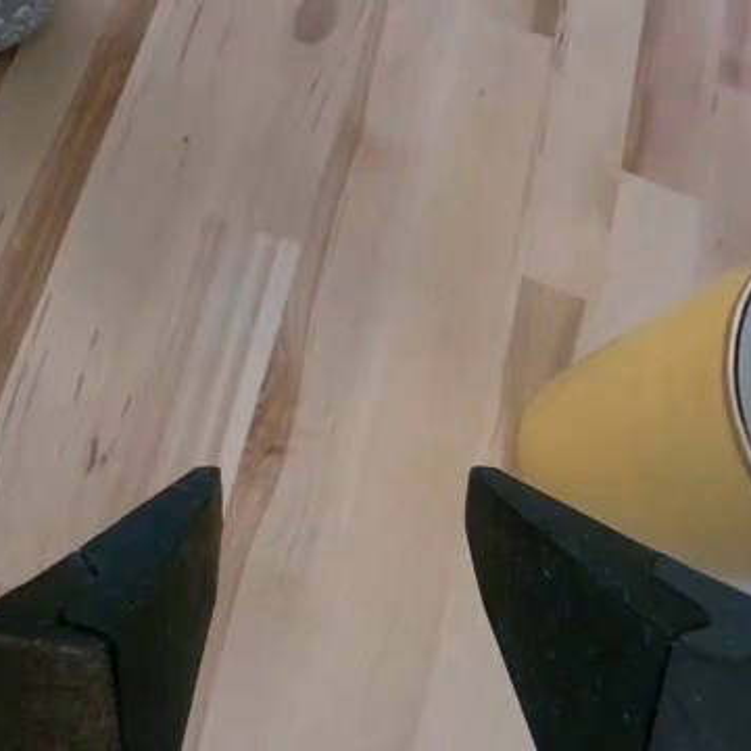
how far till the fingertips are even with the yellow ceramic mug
Around 4.7 cm.
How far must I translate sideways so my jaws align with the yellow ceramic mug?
Right by 9.5 cm.
